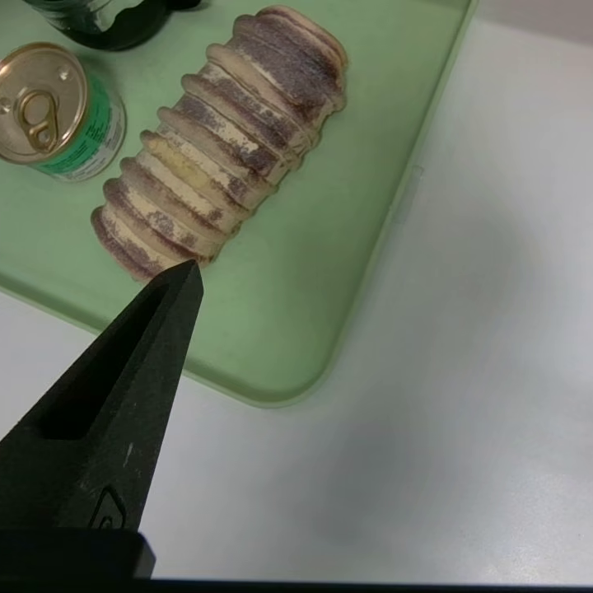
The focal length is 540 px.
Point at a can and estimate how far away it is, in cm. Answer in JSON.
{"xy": [51, 116], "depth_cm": 27.4}
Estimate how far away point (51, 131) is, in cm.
27.3
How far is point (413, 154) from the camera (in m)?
0.270
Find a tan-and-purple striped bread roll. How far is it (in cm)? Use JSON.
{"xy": [234, 137], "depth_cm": 24.8}
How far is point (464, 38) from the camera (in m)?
0.276
